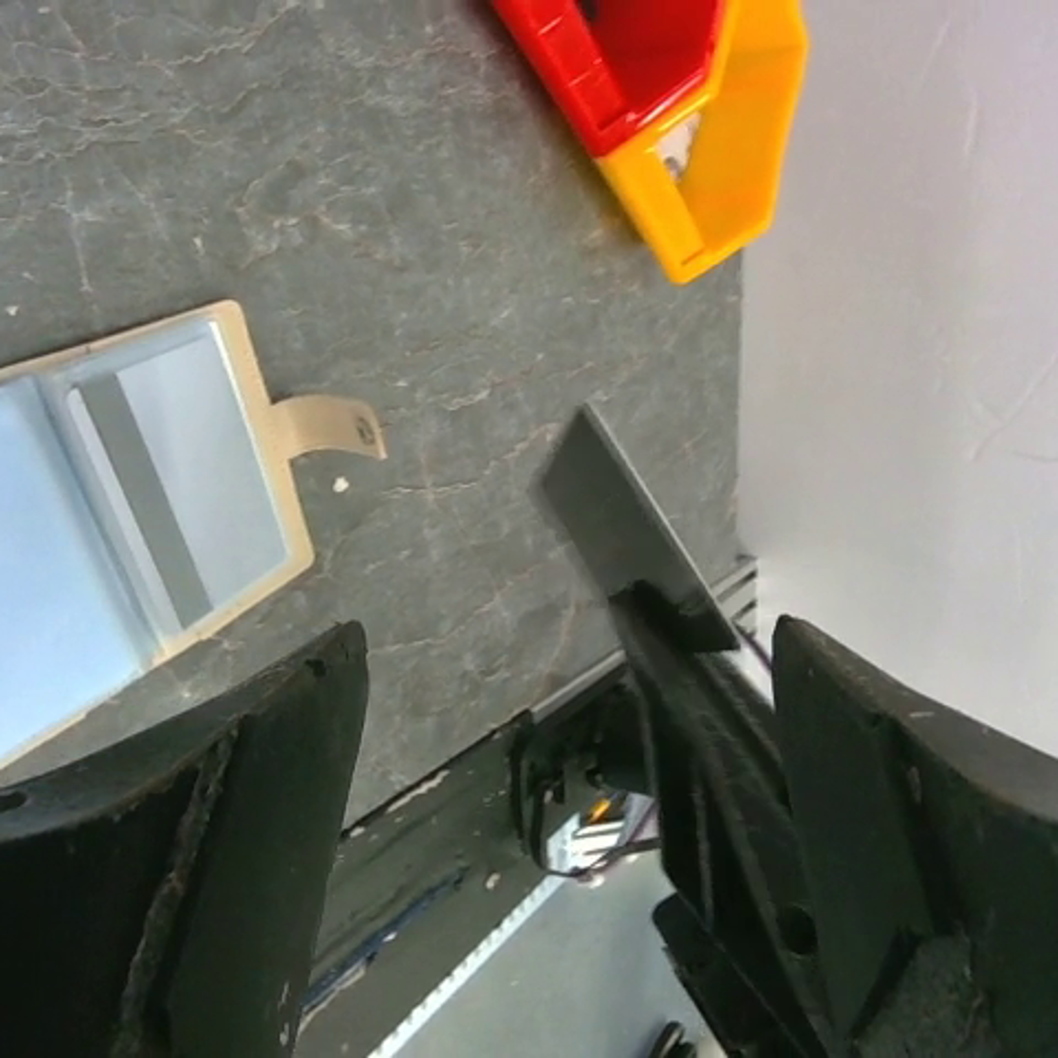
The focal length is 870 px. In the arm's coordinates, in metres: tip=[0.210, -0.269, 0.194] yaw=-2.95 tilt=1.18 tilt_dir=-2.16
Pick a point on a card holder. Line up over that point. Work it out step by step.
Card holder: pixel (69, 541)
Spot straight below the gripper: (23, 556)
Gap right in the image ≈ 0.013 m
Gap up in the image ≈ 0.003 m
Image right, in the arm's axes = (cos(yaw), sin(yaw)) = (cos(-2.95), sin(-2.95)) = (-0.982, -0.190)
Image up, in the arm's axes = (-sin(yaw), cos(yaw)) = (0.190, -0.982)
Move = gap right × image right + gap up × image up = 0.013 × (-0.982, -0.190) + 0.003 × (0.190, -0.982) = (-0.012, -0.005) m
Goal = tip + move = (0.210, -0.269) + (-0.012, -0.005) = (0.198, -0.274) m
Length of the move = √((-0.012)² + (-0.005)²) = 0.013 m
Already lined up (within 0.02 m)? 0.013 < 0.02, so yes
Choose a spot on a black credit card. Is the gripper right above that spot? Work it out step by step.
Black credit card: pixel (620, 519)
Spot straight below the gripper: (23, 556)
Gap right in the image ≈ 0.047 m
Gap up in the image ≈ 0.015 m
Image right, in the arm's axes = (cos(yaw), sin(yaw)) = (cos(-2.95), sin(-2.95)) = (-0.982, -0.190)
Image up, in the arm's axes = (-sin(yaw), cos(yaw)) = (0.190, -0.982)
Move = gap right × image right + gap up × image up = 0.047 × (-0.982, -0.190) + 0.015 × (0.190, -0.982) = (-0.043, -0.024) m
Goal = tip + move = (0.210, -0.269) + (-0.043, -0.024) = (0.167, -0.293) m
Length of the move = √((-0.043)² + (-0.024)²) = 0.049 m
Lined up (within 0.02 m)? 0.049 ≥ 0.02, so no
